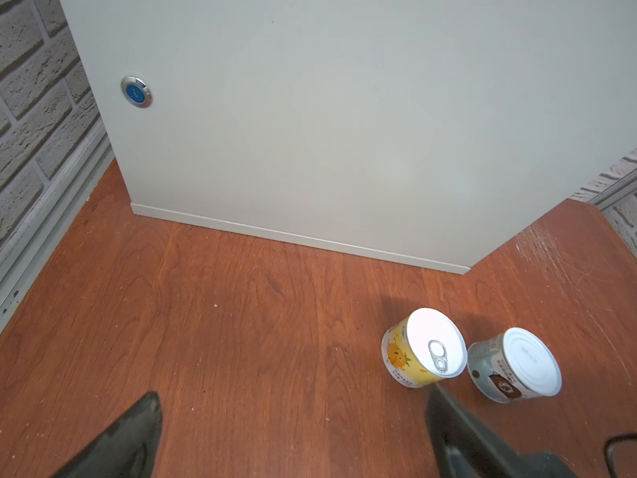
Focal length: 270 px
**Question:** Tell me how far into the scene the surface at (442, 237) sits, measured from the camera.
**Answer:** Around 41.0 cm

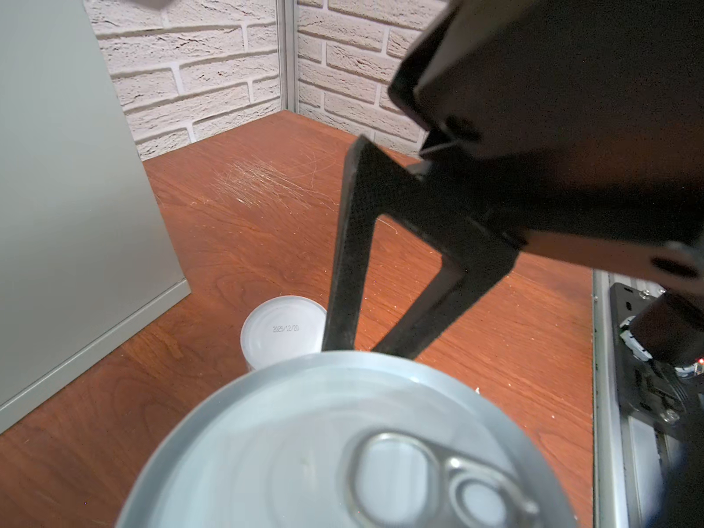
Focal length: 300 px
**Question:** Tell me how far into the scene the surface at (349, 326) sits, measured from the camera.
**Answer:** Around 9.6 cm

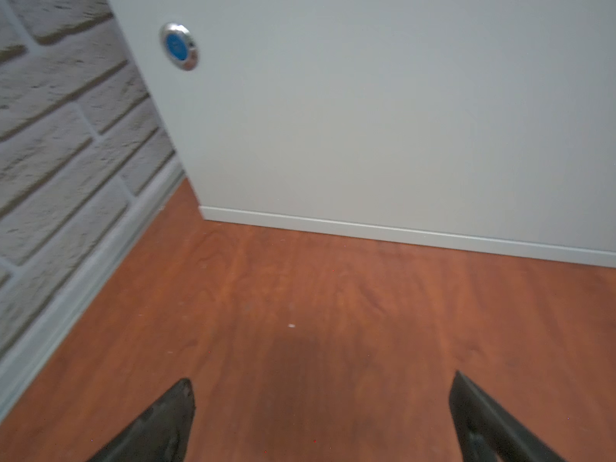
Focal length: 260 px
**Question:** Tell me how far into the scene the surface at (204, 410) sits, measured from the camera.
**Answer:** Around 20.4 cm

